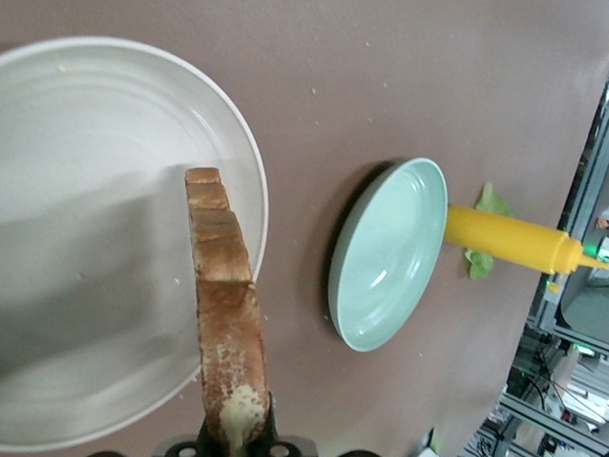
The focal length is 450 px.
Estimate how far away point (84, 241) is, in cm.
22.4
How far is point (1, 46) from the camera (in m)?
0.181
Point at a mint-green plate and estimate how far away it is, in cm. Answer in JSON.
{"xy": [389, 241], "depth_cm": 47.5}
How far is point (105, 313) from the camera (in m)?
0.243
